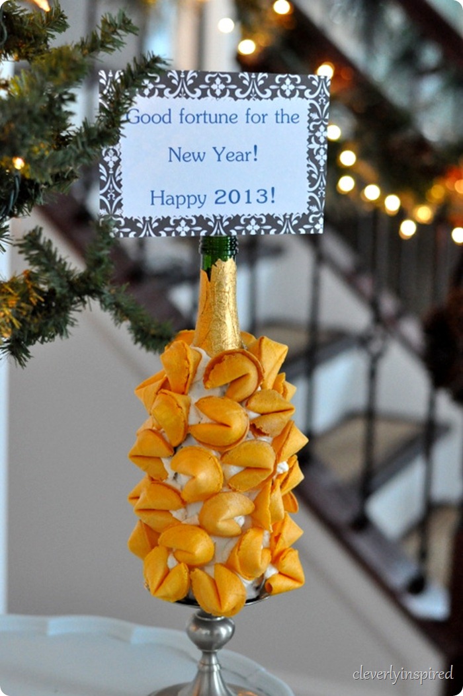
Input: Before I go further, how long is the paper sign (millimeters)? Format: JSON
Output: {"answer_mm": 177}
Input: How far back from the lens is the champagne bottle (millimeters)? Format: JSON
Output: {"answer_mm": 1067}
